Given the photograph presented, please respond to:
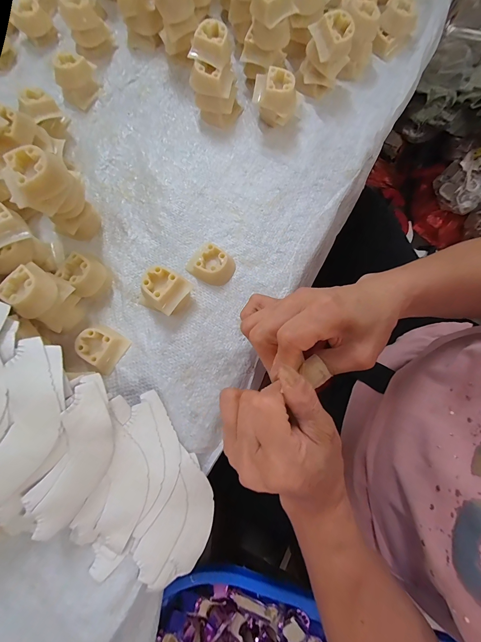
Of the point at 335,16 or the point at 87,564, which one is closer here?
the point at 87,564

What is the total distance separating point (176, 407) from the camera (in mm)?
260

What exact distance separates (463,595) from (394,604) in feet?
0.166

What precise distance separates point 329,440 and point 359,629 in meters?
0.131

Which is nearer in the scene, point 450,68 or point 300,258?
point 300,258

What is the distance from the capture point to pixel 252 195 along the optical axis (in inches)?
12.25

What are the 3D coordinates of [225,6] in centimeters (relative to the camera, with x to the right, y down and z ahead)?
(-1.9, -40.4, 35.7)

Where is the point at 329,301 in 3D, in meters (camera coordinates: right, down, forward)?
(0.057, -0.012, 0.178)

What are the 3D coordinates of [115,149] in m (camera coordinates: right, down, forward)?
(-0.147, -0.202, 0.326)

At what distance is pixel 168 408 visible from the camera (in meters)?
0.259

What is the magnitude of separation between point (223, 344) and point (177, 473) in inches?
4.73

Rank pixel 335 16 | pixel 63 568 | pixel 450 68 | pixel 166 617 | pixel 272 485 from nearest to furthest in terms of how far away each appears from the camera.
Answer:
pixel 272 485 < pixel 63 568 < pixel 335 16 < pixel 166 617 < pixel 450 68

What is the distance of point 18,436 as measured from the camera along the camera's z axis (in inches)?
7.61

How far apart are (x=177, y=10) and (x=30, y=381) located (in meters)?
0.410

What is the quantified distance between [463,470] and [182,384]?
23.1 cm

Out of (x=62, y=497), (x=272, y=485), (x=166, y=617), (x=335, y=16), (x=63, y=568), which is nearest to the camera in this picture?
(x=272, y=485)

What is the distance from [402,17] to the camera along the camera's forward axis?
1.075ft

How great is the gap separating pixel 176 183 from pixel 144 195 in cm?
3.8

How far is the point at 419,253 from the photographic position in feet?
3.560

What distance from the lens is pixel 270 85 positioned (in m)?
0.283

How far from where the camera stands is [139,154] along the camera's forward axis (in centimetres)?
32.3

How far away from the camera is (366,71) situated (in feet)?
1.106
